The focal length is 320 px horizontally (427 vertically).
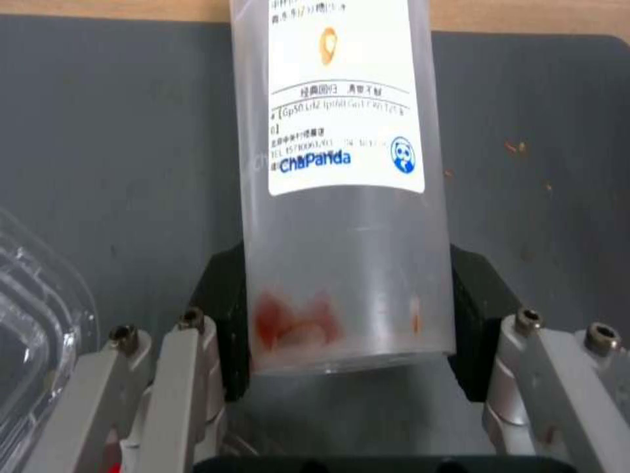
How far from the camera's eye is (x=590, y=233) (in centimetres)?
15.5

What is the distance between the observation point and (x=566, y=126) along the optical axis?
172 mm

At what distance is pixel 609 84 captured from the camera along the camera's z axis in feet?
0.609

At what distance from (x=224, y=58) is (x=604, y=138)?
20.8cm

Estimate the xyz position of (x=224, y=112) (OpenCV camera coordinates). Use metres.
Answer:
(-0.046, -0.047, 0.157)

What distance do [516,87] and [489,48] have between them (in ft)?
0.080

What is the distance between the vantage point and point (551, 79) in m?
0.183

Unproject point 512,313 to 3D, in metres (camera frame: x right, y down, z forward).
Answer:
(0.055, 0.016, 0.089)

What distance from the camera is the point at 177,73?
159 millimetres

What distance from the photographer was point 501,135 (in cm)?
16.7

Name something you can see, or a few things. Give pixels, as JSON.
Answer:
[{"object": "clear labelled plastic cup", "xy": [347, 198]}]

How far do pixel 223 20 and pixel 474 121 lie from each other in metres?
0.144

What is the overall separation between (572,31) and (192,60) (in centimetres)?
23.6

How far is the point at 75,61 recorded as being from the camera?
15.6cm

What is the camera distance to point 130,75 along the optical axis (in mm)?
156
